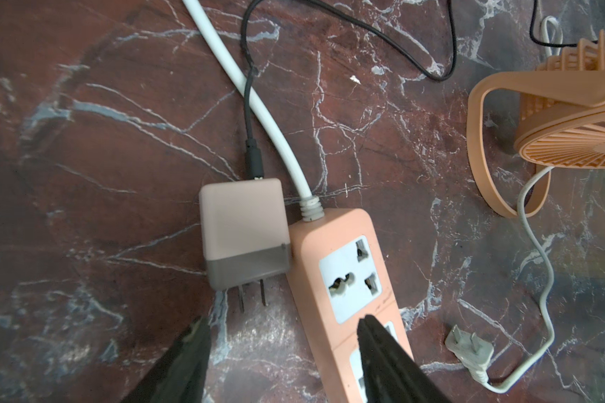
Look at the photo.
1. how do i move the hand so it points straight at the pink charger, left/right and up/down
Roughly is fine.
left by 18 mm; up by 21 mm
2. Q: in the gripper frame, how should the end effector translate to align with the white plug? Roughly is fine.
right by 144 mm; down by 97 mm
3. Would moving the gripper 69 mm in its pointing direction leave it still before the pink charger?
no
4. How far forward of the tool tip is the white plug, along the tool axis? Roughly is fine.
48 mm
